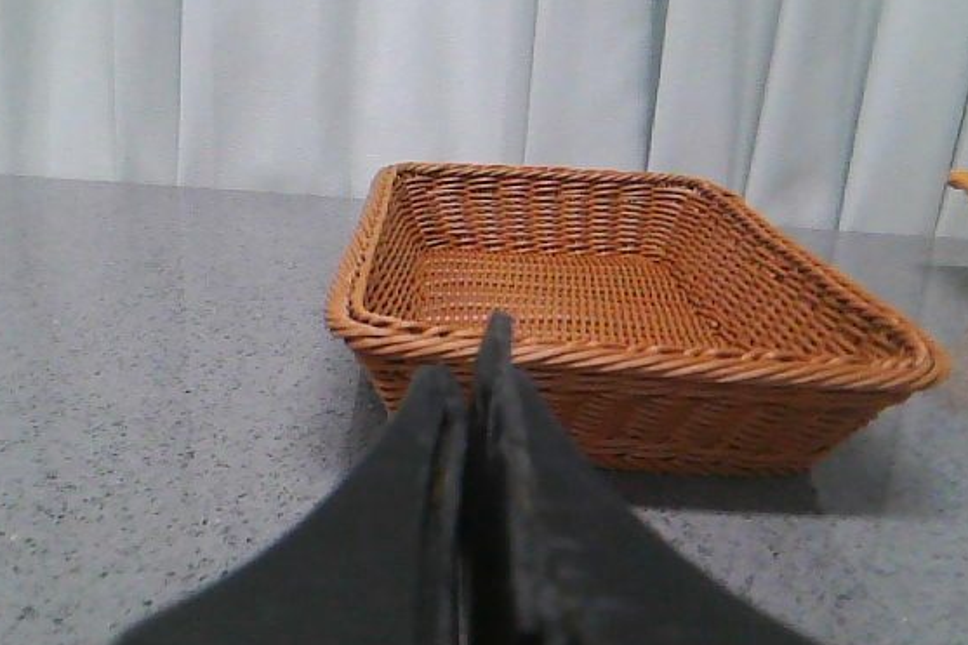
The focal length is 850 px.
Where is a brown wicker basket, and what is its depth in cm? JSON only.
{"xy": [635, 329], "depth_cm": 47.5}
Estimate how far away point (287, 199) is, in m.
0.778
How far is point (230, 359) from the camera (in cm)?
43.3
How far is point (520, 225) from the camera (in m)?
0.617
